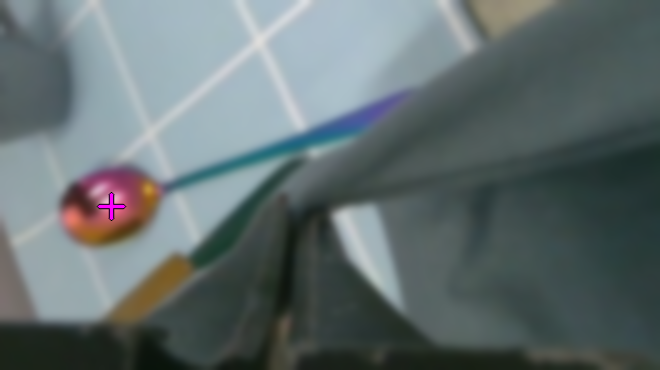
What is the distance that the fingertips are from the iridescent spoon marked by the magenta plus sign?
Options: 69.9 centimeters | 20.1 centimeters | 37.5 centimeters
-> 20.1 centimeters
